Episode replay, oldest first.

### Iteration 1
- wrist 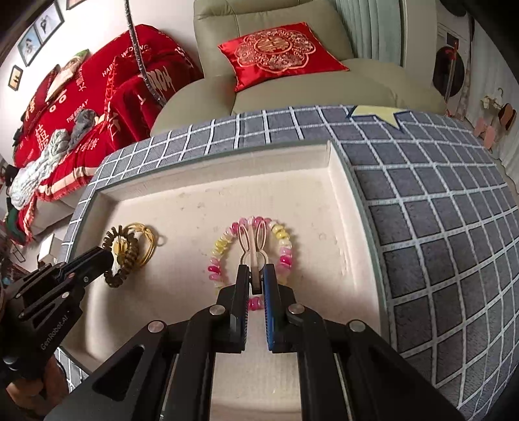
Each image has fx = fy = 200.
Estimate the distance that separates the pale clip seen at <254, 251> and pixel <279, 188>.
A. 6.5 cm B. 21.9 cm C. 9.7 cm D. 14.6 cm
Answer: A

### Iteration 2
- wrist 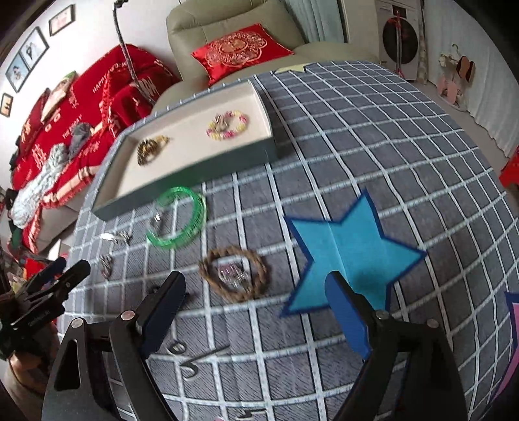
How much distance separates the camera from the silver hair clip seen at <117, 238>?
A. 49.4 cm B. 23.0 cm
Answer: B
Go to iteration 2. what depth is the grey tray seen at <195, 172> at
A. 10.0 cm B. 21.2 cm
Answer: B
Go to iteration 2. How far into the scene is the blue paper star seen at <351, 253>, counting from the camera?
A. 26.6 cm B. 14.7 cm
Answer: B
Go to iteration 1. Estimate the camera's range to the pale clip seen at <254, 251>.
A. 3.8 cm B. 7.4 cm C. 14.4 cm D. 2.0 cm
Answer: C
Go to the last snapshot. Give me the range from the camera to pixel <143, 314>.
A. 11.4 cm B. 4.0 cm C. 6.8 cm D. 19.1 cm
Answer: C
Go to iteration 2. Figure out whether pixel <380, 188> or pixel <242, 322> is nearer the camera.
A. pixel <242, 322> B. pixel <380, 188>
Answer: A
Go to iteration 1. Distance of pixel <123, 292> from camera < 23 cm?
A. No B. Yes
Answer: B
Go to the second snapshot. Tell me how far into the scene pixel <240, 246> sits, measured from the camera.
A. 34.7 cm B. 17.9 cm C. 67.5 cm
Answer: B
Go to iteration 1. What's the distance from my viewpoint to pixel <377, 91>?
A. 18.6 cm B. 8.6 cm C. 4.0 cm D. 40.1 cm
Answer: D
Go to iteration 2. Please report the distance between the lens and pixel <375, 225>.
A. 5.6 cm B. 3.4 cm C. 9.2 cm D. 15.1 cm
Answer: D
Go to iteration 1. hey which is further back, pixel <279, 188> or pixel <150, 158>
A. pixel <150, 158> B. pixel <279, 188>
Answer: A
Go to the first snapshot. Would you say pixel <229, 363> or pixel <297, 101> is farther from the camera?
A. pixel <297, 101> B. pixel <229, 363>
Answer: A
